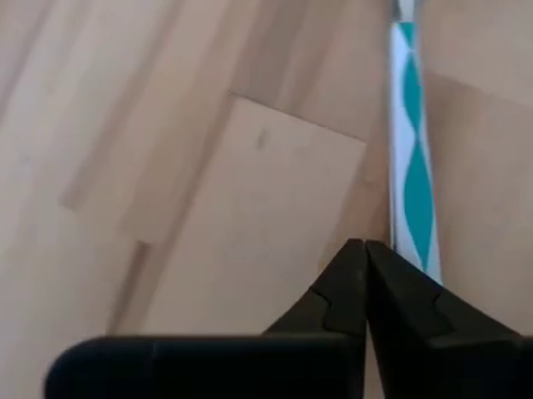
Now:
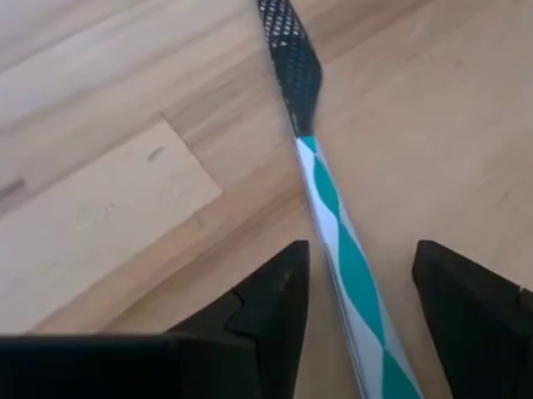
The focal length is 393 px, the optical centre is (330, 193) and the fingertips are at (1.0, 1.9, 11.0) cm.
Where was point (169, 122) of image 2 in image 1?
[248, 97]
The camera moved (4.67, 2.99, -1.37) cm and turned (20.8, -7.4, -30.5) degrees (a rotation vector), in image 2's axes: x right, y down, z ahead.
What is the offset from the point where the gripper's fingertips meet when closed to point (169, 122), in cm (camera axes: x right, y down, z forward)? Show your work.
Same point in image 1: (248, 97)
Lens distortion: small
Corrected for the turn = (248, 97) rotated by (-20.8, 7.4, 30.5) degrees = (321, 222)
Parallax in x = 321 - 169 = 152 px
Pixels from centre = 321 - 330 = -9 px
Depth = (focal length * move right - pixels from centre * move ahead) / parallax = (393 * 4.67 - (-9) * (-1.37)) / 152 = (1835.31 - 12.33) / 152 = 1822.98 / 152 = 12.0 cm
Right of the camera = (x - centre x) * depth / focal length = (169 - 330) * 12.0 / 393 = -4.9 cm
Down from the camera = (y - centre y) * depth / focal length = (122 - 193) * 12.0 / 393 = -2.2 cm
From the fingertips = (right, down, depth) - fingertips = (-4.9, -2.2, 12.0) - (1.0, 1.9, 11.0) = (-5.9, -4.1, 1.0) cm
If I closed now, would that point be between the fingertips? no
